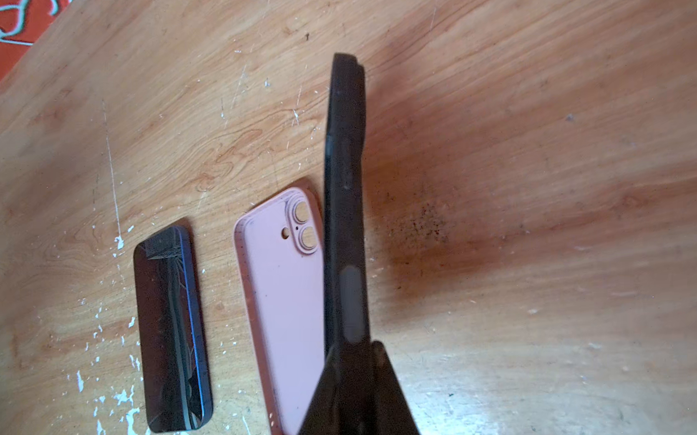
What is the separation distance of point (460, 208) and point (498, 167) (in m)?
0.028

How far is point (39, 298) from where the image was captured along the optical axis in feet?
1.201

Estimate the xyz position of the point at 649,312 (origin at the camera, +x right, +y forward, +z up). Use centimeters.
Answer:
(12.9, 11.7, -3.8)

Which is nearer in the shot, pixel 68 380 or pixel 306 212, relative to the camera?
pixel 306 212

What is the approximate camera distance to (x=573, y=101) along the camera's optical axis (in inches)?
5.22

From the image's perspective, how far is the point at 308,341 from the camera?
19.0 cm

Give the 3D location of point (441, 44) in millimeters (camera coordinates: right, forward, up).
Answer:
(57, 163, 99)

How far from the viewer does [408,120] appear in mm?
170

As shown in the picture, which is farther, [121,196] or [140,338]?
[121,196]

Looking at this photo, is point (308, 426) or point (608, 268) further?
point (608, 268)

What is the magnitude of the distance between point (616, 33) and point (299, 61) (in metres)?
0.191

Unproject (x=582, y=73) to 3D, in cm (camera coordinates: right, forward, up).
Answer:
(11.7, 13.1, 6.7)

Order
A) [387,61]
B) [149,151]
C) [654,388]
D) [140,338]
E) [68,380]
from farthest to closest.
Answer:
[68,380] → [149,151] → [140,338] → [387,61] → [654,388]

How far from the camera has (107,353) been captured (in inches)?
11.56

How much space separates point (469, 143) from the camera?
15.3 centimetres

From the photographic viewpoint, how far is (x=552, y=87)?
0.137 m

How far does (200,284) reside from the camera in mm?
244

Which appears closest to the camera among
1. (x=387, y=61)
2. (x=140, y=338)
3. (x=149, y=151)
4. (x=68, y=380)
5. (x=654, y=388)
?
(x=654, y=388)

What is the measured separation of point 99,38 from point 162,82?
16.7cm

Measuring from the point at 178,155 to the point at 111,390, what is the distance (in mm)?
220

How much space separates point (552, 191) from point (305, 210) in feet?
0.484

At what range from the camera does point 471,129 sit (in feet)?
0.502

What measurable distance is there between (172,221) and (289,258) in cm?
14.0
